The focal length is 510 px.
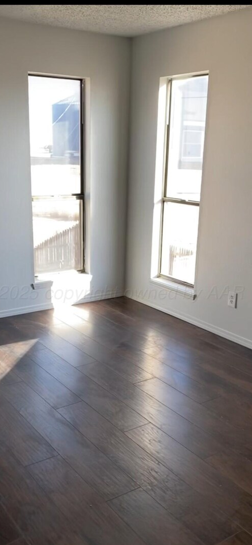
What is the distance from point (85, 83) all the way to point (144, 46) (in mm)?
603

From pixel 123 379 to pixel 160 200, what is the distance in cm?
195

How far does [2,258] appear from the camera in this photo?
4310mm

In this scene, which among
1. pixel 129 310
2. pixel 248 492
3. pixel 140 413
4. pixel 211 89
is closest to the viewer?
pixel 248 492

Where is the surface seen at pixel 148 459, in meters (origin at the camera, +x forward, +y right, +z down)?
(2.42, 0.11, 0.90)

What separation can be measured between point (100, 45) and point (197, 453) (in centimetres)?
357

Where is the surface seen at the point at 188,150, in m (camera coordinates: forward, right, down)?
(4.34, 0.52, -1.02)

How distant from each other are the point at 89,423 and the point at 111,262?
2.50 m

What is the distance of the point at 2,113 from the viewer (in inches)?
161

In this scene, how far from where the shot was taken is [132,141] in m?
4.84

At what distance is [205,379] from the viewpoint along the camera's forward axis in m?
3.31

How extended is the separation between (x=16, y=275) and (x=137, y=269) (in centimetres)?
122

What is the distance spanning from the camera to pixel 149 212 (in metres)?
4.72

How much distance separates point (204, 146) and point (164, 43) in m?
0.99

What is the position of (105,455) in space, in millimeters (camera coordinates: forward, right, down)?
(2442, -100, 895)

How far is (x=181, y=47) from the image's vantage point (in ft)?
13.6

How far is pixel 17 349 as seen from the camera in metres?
3.74

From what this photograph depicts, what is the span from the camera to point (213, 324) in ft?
13.8

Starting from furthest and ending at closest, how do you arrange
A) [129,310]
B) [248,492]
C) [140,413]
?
1. [129,310]
2. [140,413]
3. [248,492]

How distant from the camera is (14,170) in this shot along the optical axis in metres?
4.23

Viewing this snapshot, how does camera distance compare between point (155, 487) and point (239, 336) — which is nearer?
point (155, 487)

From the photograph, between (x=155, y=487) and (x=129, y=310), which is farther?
(x=129, y=310)
